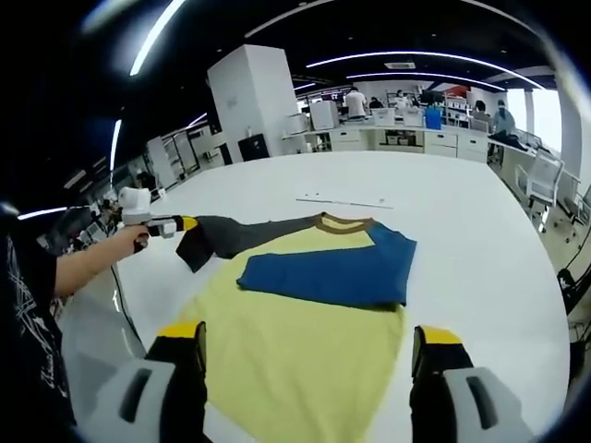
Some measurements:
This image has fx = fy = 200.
the surface at (221, 121) depth (from camera) = 275 cm
the surface at (369, 313) depth = 24 cm
farther of the surface at (370, 185) and the surface at (304, 139) = the surface at (304, 139)
which nearer the surface at (442, 104) vs the surface at (244, 246) = the surface at (244, 246)
Euclidean distance the surface at (221, 121) to the surface at (442, 104) = 578 cm
the surface at (369, 313) to the surface at (370, 185) straight line = 44 cm
